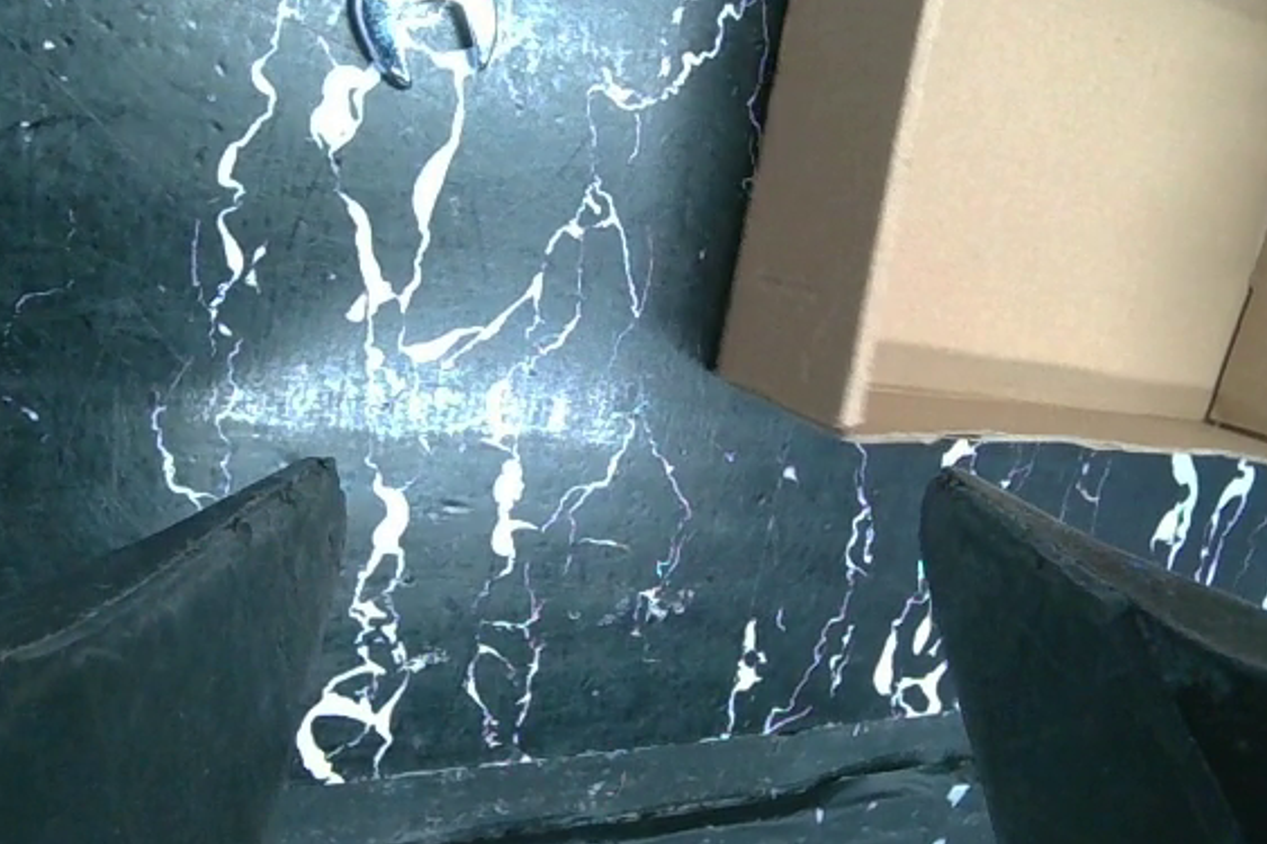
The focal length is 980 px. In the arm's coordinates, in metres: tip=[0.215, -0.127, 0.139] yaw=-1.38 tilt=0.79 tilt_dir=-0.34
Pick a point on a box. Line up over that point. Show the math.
Box: at (1142, 30)
Where the gripper would land: (418, 348)
Error right in the picture ≈ 0.262 m
Error up in the picture ≈ 0.096 m
Picture right, in the arm's axes = (cos(yaw), sin(yaw)) = (cos(-1.38), sin(-1.38)) = (0.190, -0.982)
Picture up, in the arm's axes = (-sin(yaw), cos(yaw)) = (0.982, 0.190)
Move = error right × picture right + error up × picture up = 0.262 × (0.190, -0.982) + 0.096 × (0.982, 0.190) = (0.144, -0.239) m
Target = tip + move = (0.215, -0.127) + (0.144, -0.239) = (0.359, -0.366) m
Distance to move = √(0.144² + (-0.239)²) = 0.279 m
Lined up to begin with (within 0.02 m)? 0.279 ≥ 0.02, so no
